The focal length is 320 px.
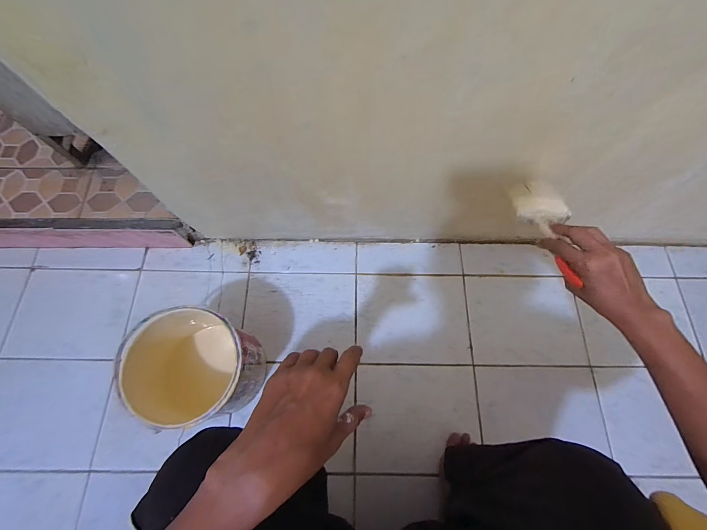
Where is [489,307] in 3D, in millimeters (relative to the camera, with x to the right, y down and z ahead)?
(300, 94, 708)

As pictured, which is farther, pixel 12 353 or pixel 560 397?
pixel 12 353

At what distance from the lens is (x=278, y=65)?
0.336 m

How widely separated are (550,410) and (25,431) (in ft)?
3.472

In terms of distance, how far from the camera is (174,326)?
0.609 m

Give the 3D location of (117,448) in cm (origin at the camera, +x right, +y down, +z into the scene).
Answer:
(-46.8, 36.4, 63.7)

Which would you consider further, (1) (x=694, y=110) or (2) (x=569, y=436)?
(2) (x=569, y=436)

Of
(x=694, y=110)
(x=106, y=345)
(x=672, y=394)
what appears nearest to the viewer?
(x=672, y=394)

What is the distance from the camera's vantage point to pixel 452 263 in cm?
75.8

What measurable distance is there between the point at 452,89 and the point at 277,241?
0.520 meters

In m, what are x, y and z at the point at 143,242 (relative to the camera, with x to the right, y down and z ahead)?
(-0.482, -0.051, 0.738)

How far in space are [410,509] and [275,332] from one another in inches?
16.75

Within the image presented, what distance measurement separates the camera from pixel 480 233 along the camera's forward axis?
2.257 feet

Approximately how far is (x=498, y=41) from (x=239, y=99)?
0.287 m

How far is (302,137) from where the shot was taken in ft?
1.489

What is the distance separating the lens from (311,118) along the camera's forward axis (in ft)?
1.360

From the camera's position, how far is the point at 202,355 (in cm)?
67.9

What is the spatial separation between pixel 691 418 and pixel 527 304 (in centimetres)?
40.6

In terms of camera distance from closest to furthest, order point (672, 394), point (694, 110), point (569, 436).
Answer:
point (672, 394) → point (694, 110) → point (569, 436)

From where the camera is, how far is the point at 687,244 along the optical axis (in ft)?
2.403

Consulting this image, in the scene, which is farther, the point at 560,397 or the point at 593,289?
the point at 560,397

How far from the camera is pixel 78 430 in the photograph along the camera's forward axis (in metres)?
0.636

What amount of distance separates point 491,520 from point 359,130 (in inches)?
18.41
